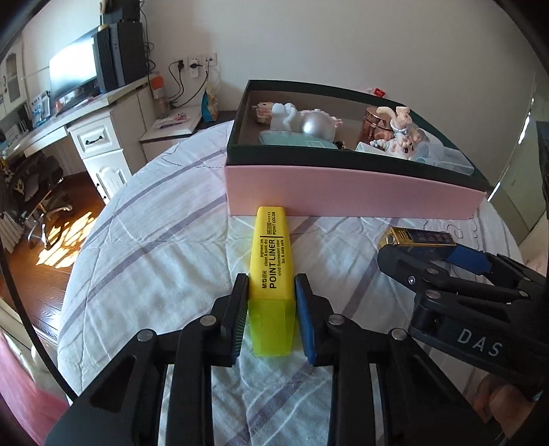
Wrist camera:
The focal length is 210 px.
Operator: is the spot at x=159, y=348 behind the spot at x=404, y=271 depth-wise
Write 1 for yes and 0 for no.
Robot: 0
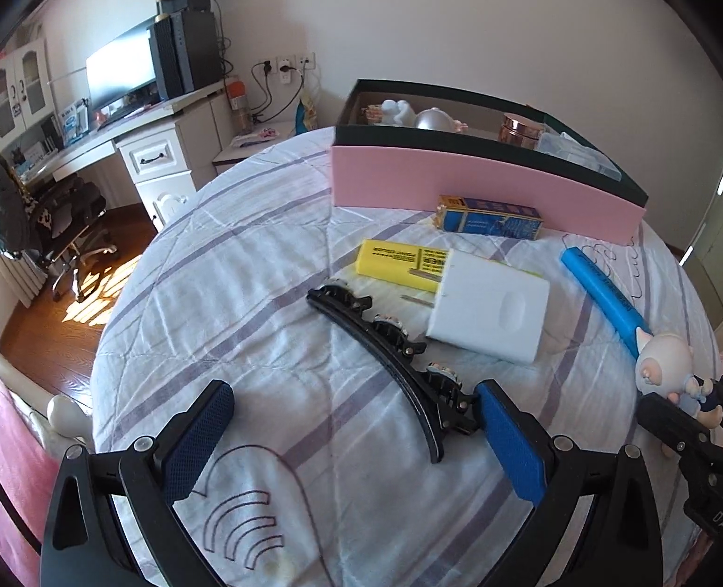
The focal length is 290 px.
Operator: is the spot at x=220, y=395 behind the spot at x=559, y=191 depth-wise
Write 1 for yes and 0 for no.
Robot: 0
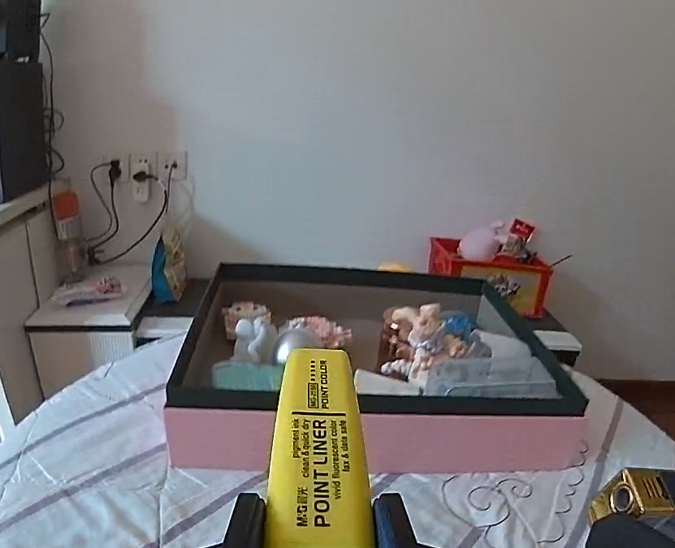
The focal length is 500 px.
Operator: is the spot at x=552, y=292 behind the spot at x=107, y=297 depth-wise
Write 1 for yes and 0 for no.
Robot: 1
